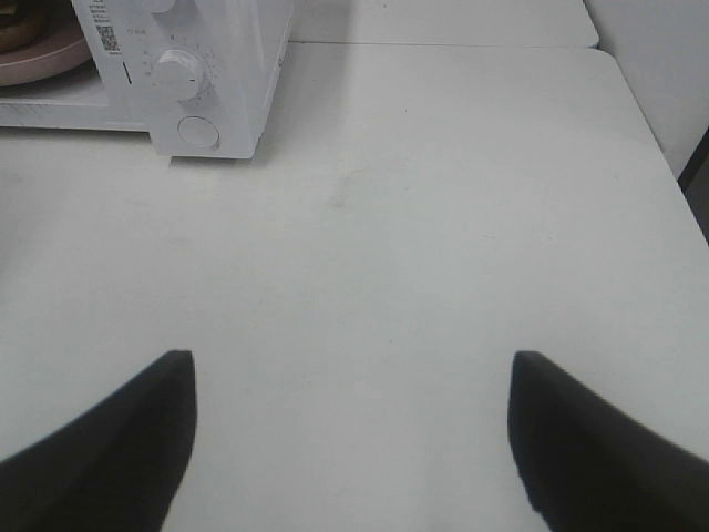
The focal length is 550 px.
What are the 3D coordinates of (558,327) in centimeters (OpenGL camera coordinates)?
(15.2, -6.1, -41.3)

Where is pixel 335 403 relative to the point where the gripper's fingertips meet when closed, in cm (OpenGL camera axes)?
(-1.3, -7.6, -25.3)

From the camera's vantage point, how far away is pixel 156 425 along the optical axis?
0.095 meters

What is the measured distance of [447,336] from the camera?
40.7 centimetres

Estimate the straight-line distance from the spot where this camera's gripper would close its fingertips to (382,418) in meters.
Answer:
0.259

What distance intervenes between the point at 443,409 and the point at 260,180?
0.908 ft

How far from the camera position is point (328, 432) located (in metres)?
0.360

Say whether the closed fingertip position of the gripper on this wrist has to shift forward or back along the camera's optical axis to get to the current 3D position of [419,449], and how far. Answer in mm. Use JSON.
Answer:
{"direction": "forward", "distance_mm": 231}

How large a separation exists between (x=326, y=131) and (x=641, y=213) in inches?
12.21

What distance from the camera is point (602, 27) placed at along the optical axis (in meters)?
0.718

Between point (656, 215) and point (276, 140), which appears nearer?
point (656, 215)

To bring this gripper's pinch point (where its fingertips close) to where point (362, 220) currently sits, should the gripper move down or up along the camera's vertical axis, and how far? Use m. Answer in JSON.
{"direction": "up", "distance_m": 0.054}

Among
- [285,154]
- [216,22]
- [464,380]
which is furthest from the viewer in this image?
[285,154]

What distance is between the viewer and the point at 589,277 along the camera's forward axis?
0.446 meters

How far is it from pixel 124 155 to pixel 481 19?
487mm

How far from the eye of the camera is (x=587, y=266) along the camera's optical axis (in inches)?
17.83

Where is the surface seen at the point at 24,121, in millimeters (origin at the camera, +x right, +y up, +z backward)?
(-320, 120, -543)

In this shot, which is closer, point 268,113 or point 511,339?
point 511,339

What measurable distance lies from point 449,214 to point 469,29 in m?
0.346

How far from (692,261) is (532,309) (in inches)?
5.89

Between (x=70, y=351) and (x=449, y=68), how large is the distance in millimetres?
501

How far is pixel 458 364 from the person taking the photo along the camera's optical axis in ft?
1.286

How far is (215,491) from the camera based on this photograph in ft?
1.103

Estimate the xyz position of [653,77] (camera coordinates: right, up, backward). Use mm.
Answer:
(317, 178, -593)

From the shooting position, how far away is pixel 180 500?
0.333 meters

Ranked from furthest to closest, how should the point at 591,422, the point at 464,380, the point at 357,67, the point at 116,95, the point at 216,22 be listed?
the point at 357,67
the point at 116,95
the point at 216,22
the point at 464,380
the point at 591,422
